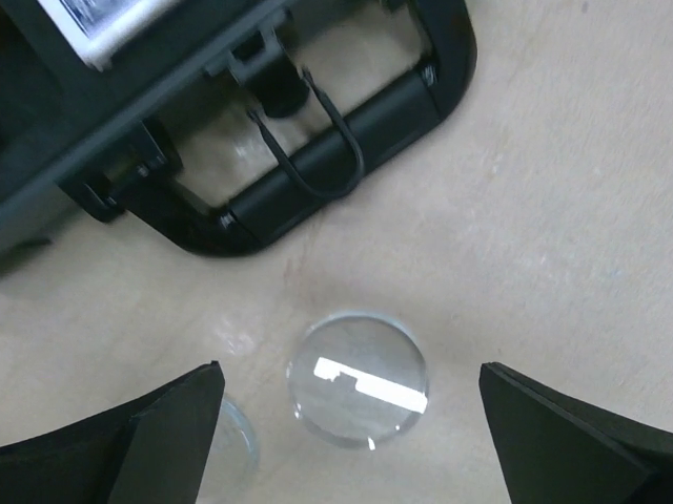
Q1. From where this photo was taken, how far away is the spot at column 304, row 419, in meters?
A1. 0.214

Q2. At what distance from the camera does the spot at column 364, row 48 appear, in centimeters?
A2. 18.9

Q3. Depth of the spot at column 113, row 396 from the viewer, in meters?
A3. 0.219

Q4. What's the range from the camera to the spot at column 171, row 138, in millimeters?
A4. 177

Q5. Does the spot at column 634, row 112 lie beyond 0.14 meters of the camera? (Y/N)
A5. Y

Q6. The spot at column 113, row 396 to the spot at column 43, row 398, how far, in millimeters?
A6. 34

